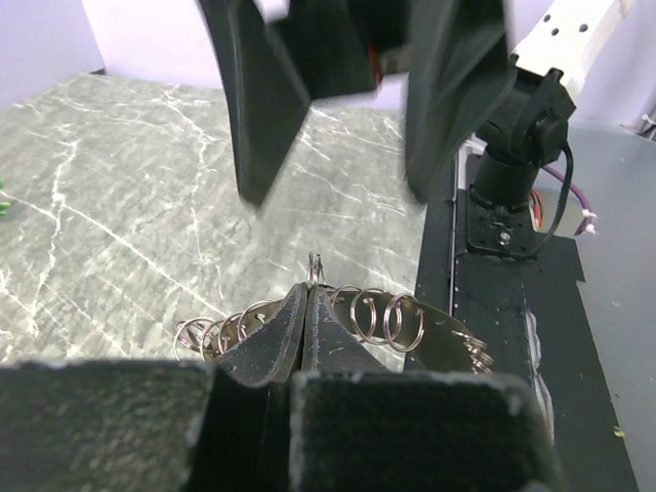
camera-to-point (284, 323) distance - 0.106 m.
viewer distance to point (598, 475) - 0.256 m.
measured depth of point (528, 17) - 0.595 m.
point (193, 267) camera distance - 0.395 m.
